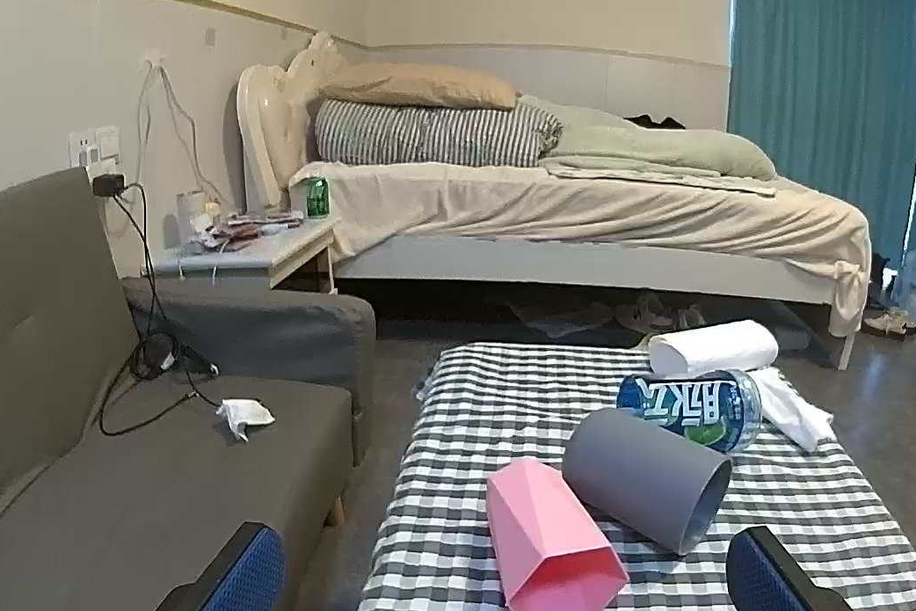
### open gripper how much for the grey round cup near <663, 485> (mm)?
67 mm.

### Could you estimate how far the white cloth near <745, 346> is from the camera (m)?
0.544 m.

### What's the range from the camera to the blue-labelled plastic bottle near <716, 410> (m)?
0.404 m.

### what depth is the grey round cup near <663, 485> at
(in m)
0.319 m.

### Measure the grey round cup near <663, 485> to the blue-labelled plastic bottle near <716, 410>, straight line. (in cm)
11.7 cm.

